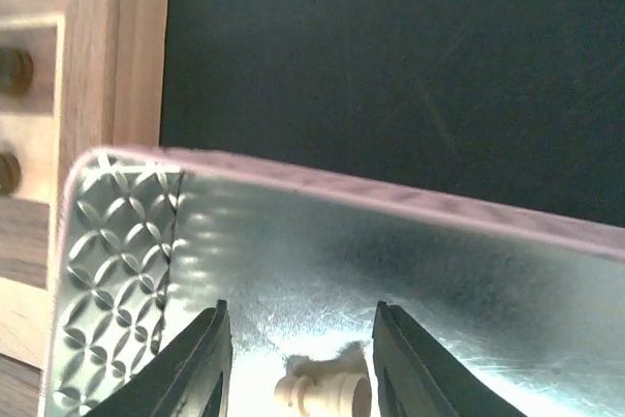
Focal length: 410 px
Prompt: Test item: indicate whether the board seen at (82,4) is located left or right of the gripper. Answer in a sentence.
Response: Measured against the claw, the board lies left.

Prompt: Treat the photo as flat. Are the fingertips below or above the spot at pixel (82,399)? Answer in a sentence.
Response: In the photo, the fingertips are above the spot at pixel (82,399).

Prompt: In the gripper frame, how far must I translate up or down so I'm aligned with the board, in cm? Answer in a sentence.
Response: To bring the jaws onto the board vertically in the wrist view, the gripper should travel 6.8 centimetres up.

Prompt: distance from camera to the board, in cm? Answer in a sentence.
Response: By my estimate, the board is 12.6 centimetres from the camera.

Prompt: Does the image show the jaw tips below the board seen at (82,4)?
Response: Yes.

